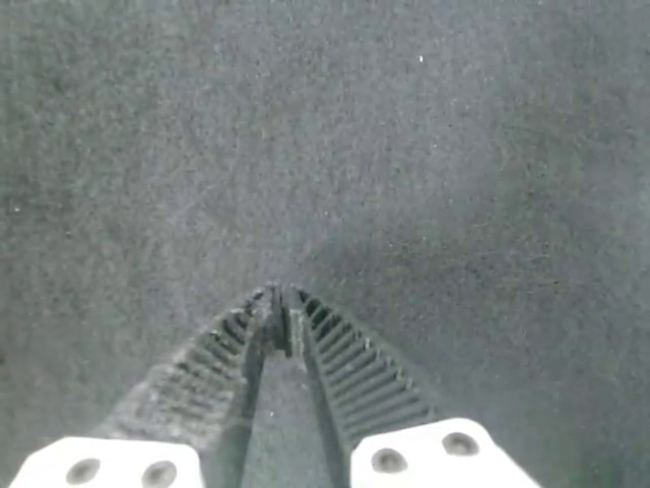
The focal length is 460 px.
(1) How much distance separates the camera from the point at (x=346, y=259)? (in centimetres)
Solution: 14.7 cm
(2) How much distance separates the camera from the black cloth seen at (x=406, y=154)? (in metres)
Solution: 0.149 m
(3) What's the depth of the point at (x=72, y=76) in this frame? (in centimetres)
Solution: 14.3 cm
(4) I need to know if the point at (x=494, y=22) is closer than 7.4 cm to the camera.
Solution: No
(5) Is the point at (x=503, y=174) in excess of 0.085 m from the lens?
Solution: Yes
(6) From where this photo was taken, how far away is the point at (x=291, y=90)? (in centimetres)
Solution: 14.6 cm
